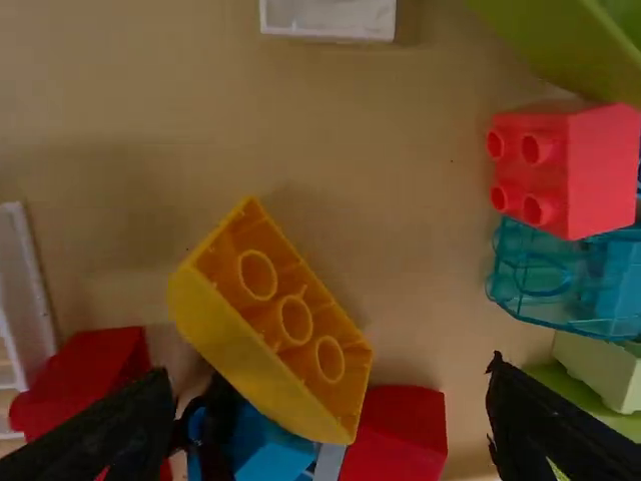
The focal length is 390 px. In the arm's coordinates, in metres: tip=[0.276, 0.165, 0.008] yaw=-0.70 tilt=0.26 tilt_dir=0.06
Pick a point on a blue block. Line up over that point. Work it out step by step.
Blue block: pixel (267, 453)
Going straight down, the gripper lands at: (323, 363)
Offset right in the image ~ -0.016 m
Offset up in the image ~ -0.021 m
Image right, in the arm's axes = (cos(yaw), sin(yaw)) = (cos(-0.70), sin(-0.70)) = (0.765, -0.644)
Image up, in the arm's axes = (-sin(yaw), cos(yaw)) = (0.644, 0.765)
Move = offset right * image right + offset up * image up = -0.016 * (0.765, -0.644) + (-0.021) * (0.644, 0.765) = (-0.026, -0.006) m
New position = tip + move = (0.276, 0.165) + (-0.026, -0.006) = (0.250, 0.159) m
Distance to move = sqrt((-0.026)**2 + (-0.006)**2) = 0.027 m
Lined up before moving (within 0.02 m)? 0.027 >= 0.02, so no
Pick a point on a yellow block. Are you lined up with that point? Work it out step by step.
Yellow block: pixel (247, 303)
Going straight down, the gripper lands at: (323, 363)
Offset right in the image ~ -0.018 m
Offset up in the image ~ 0.020 m
Image right, in the arm's axes = (cos(yaw), sin(yaw)) = (cos(-0.70), sin(-0.70)) = (0.765, -0.644)
Image up, in the arm's axes = (-sin(yaw), cos(yaw)) = (0.644, 0.765)
Move = offset right * image right + offset up * image up = -0.018 * (0.765, -0.644) + 0.020 * (0.644, 0.765) = (-0.001, 0.027) m
New position = tip + move = (0.276, 0.165) + (-0.001, 0.027) = (0.275, 0.192) m
Distance to move = sqrt((-0.001)**2 + 0.027**2) = 0.027 m
Lined up (within 0.02 m)? 0.027 >= 0.02, so no
